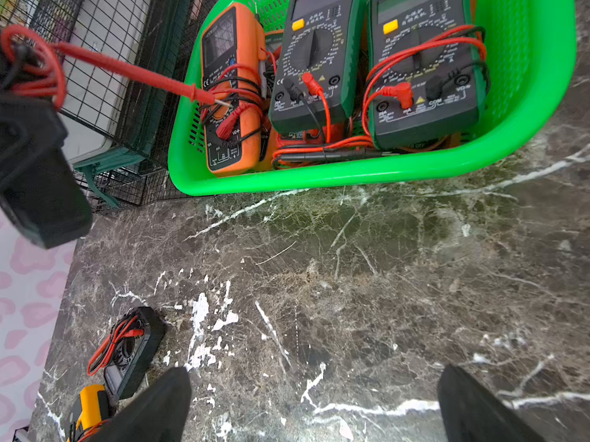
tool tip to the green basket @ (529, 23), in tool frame right by 5 in / up by 5 in / forward by 6 in
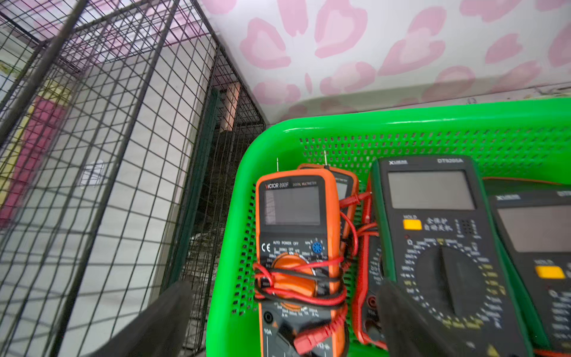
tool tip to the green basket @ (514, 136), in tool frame right by 8 in / up by 2 in / forward by 5 in
